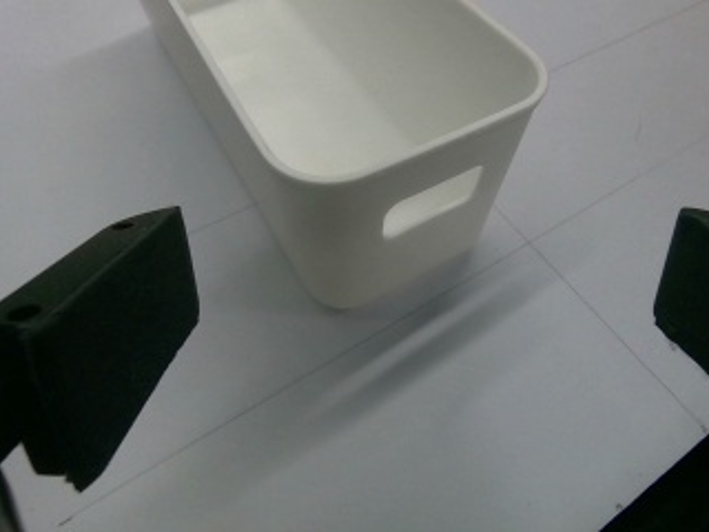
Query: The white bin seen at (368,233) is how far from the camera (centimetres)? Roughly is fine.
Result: It's roughly 16 centimetres from the lens.
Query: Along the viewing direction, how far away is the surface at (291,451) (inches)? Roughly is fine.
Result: I'd say 7 inches.
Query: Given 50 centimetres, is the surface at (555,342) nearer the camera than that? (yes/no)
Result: Yes
